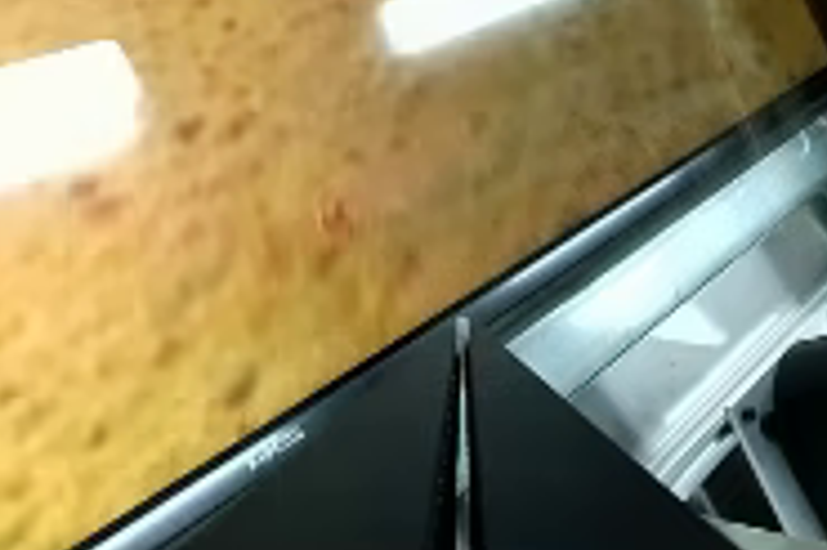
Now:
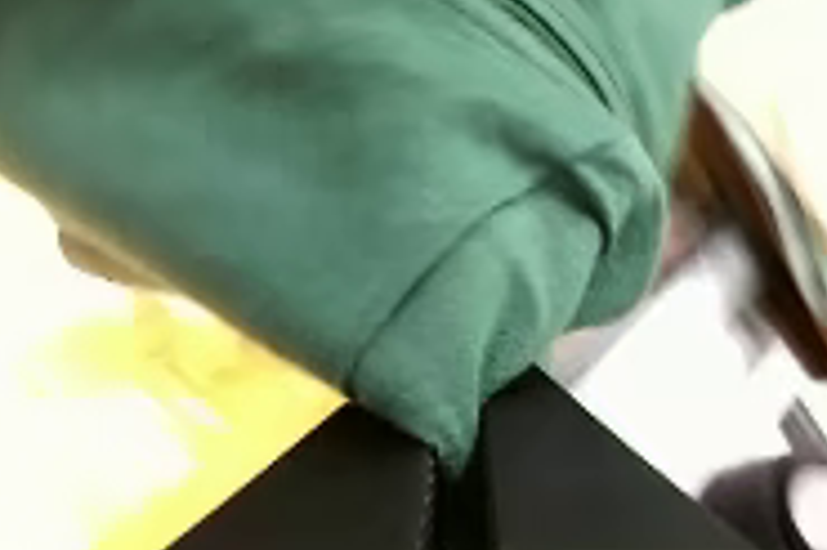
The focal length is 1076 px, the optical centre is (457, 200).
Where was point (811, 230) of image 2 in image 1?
out of view
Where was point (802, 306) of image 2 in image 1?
out of view
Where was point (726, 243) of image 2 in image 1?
out of view
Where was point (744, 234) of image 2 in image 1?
out of view
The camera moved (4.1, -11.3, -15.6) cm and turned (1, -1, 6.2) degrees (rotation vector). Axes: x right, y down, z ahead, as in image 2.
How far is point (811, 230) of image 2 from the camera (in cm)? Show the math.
Same point in image 1: out of view, so can't triangulate
Estimated depth ≈ 90.7 cm
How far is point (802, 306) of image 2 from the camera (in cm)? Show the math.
Same point in image 1: out of view, so can't triangulate
Estimated depth ≈ 94.9 cm
